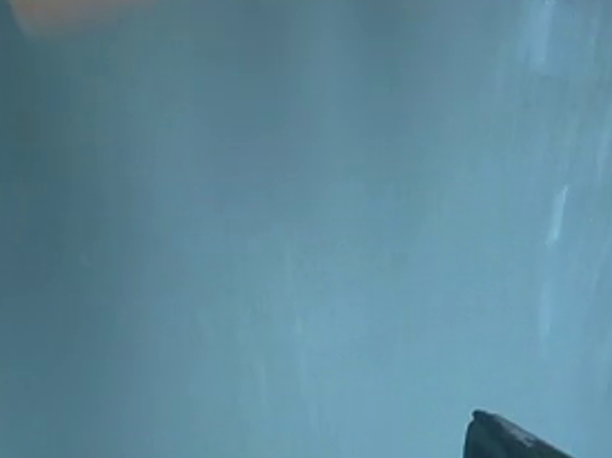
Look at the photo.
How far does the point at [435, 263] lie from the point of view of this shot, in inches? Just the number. 10.7
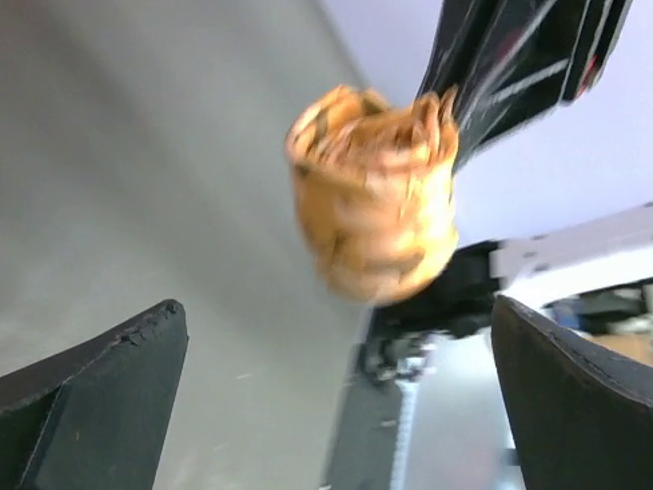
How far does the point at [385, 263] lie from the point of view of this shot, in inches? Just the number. 6.9
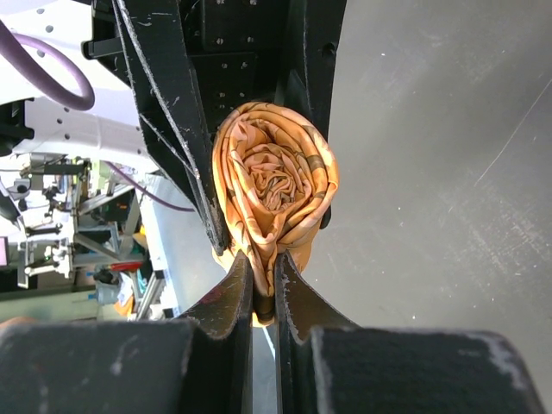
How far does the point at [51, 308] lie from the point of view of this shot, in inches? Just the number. 176.7
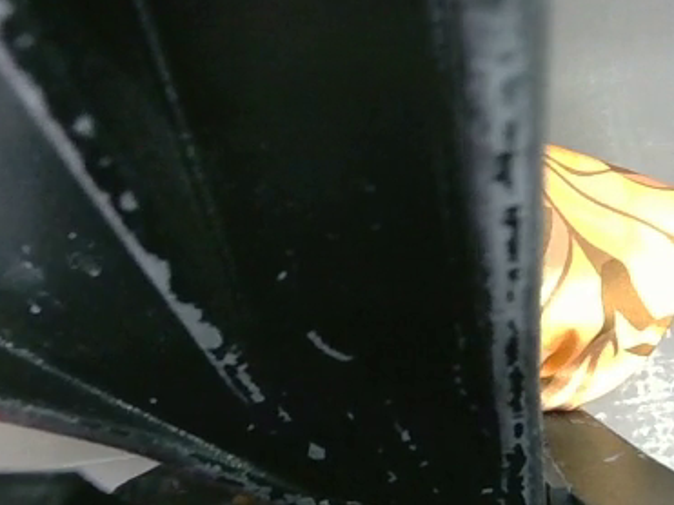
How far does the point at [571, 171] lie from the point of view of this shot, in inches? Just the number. 3.8
